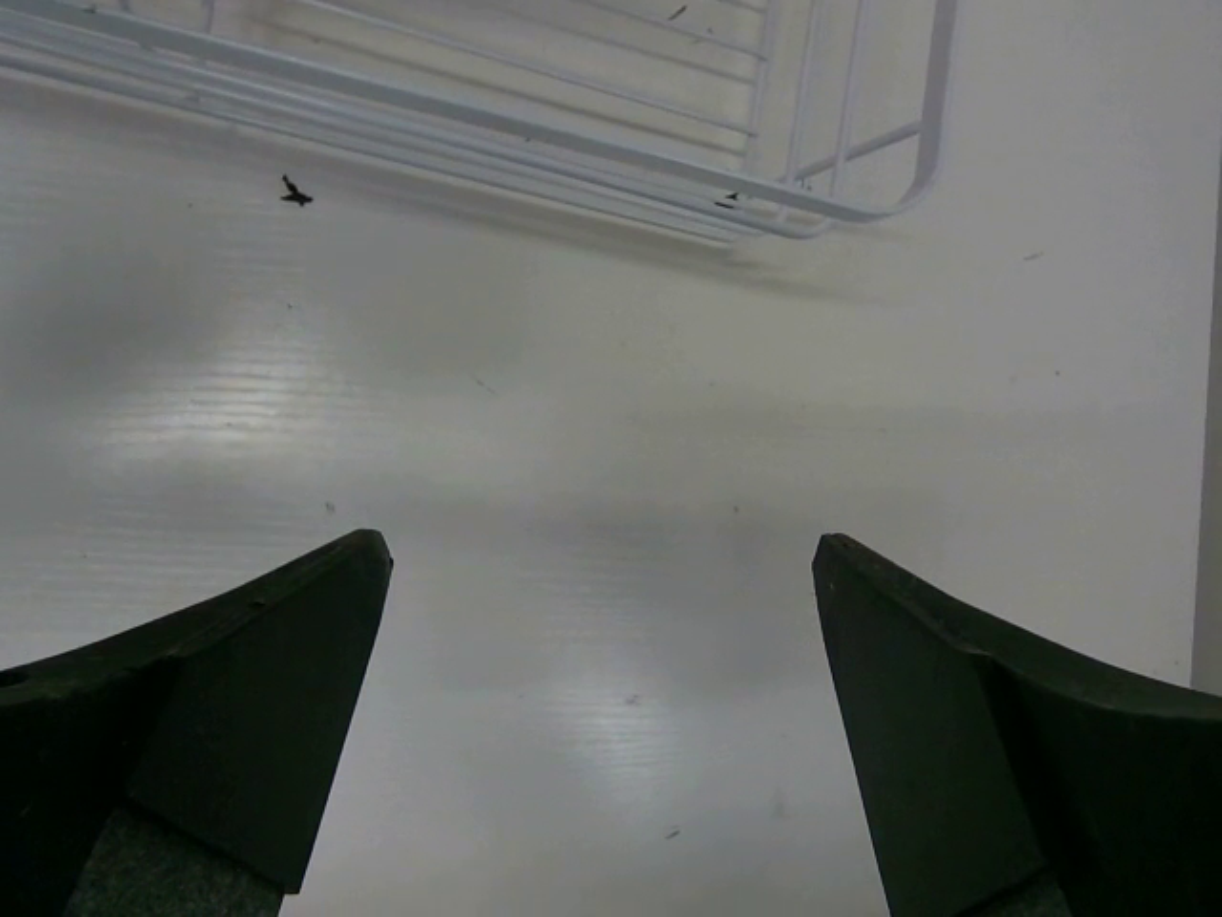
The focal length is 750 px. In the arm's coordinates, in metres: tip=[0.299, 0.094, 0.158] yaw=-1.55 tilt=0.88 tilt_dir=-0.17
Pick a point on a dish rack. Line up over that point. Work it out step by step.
Dish rack: pixel (697, 119)
Where the gripper would land: (529, 497)
Gap right in the picture ≈ 0.068 m
Gap up in the picture ≈ 0.154 m
Picture right, in the arm's axes = (cos(yaw), sin(yaw)) = (cos(-1.55), sin(-1.55)) = (0.021, -1.000)
Picture up, in the arm's axes = (-sin(yaw), cos(yaw)) = (1.000, 0.021)
Move = gap right × picture right + gap up × picture up = 0.068 × (0.021, -1.000) + 0.154 × (1.000, 0.021) = (0.155, -0.065) m
Goal = tip + move = (0.299, 0.094) + (0.155, -0.065) = (0.454, 0.029) m
Length of the move = √(0.155² + (-0.065)²) = 0.168 m
Lined up already (within 0.02 m)? 0.168 ≥ 0.02, so no
